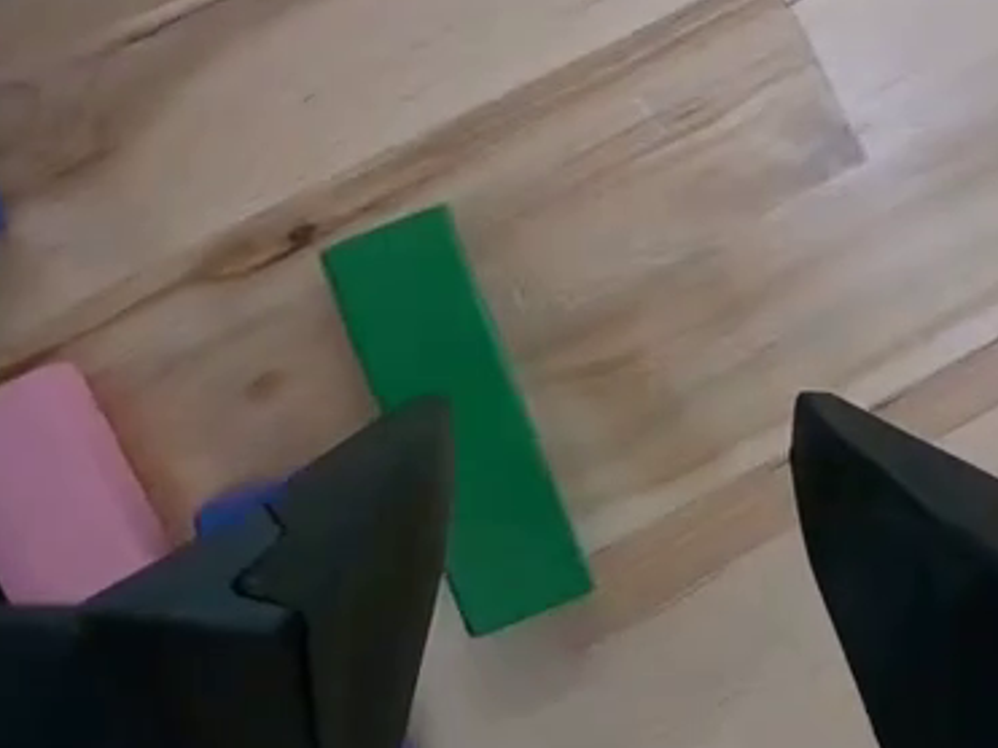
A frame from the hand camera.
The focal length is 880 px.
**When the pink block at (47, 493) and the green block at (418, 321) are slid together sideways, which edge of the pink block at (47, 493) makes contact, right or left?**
right

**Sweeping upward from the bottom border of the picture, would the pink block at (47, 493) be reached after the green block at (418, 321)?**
no

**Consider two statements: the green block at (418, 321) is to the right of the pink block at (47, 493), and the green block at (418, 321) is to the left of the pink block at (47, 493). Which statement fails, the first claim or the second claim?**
the second claim

